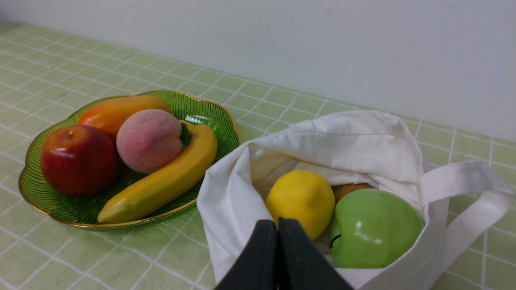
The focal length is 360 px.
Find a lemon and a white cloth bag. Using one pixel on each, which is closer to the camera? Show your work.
Lemon: pixel (300, 199), depth ≈ 31.9 cm
White cloth bag: pixel (355, 146), depth ≈ 38.6 cm
Compare the depths: 31.9 < 38.6
Closer: lemon
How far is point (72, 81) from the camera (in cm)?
65.3
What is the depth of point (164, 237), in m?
0.387
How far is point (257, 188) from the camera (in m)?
0.370
